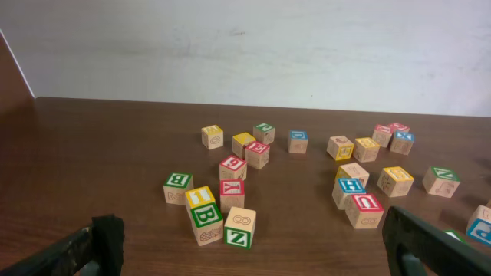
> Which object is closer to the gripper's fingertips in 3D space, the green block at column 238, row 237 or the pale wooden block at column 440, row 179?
the green block
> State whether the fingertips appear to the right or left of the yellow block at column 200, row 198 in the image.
right
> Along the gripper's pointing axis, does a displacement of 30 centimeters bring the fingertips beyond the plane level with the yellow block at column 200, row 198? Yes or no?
yes
